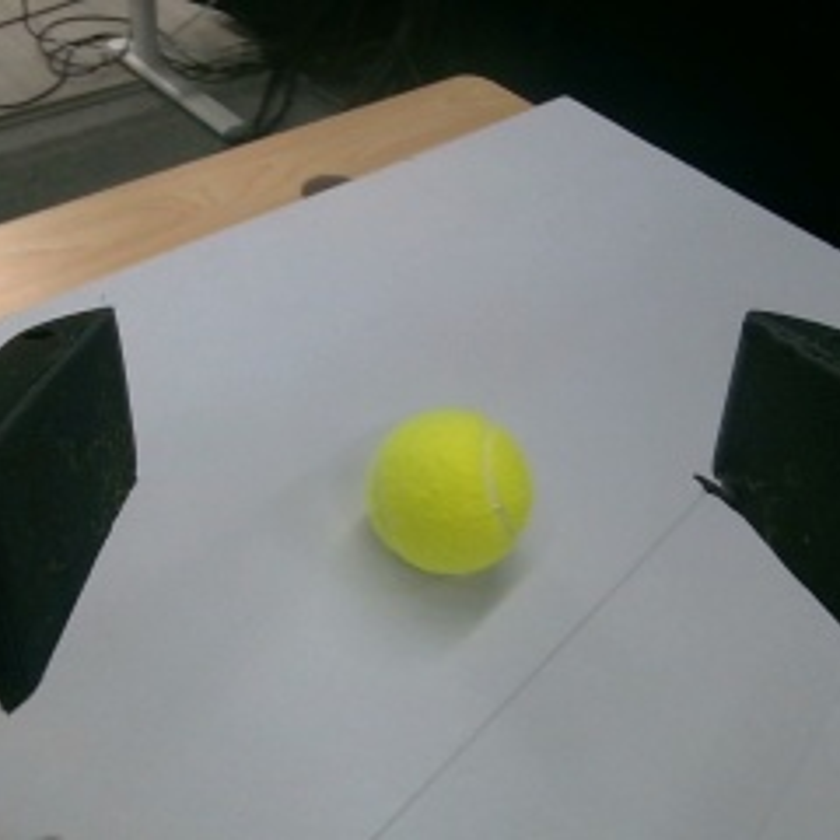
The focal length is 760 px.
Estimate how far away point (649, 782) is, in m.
0.278
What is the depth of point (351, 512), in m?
0.334
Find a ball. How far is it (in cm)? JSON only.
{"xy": [453, 491], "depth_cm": 28.1}
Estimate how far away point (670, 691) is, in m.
0.303
